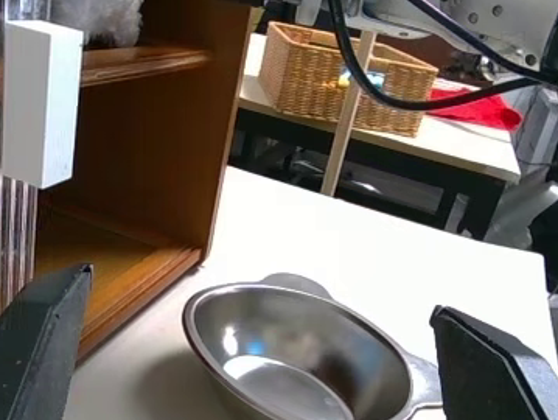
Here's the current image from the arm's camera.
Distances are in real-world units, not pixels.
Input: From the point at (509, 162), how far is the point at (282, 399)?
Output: ~797 mm.
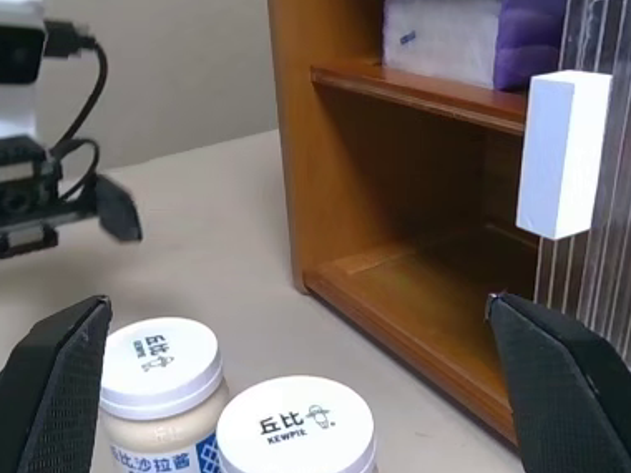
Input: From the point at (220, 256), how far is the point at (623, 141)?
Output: ~354 mm.
